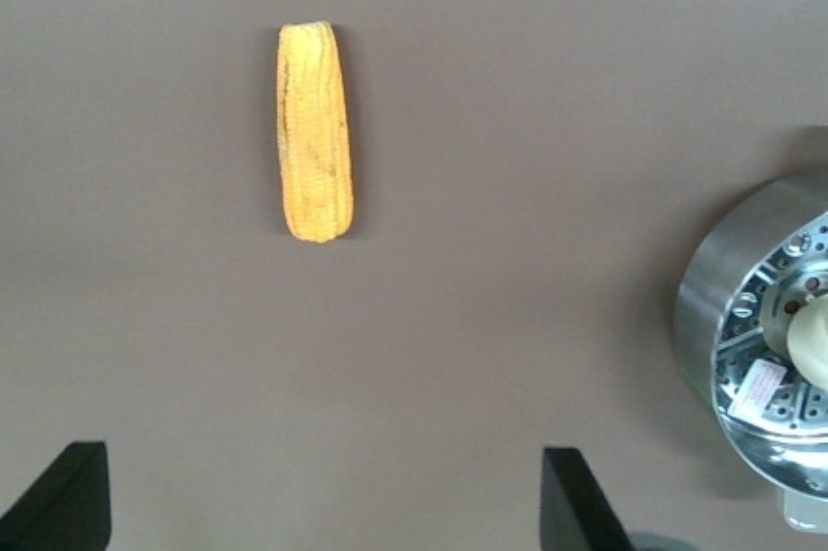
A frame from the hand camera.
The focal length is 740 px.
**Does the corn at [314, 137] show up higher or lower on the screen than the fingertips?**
In the frame, the corn at [314, 137] appears higher than the fingertips.

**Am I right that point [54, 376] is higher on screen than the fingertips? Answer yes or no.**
Yes.

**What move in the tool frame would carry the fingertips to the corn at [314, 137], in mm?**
The gripper should go 31mm to the left, 60mm up and 342mm forward.

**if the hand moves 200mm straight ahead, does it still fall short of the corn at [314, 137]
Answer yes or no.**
Yes.

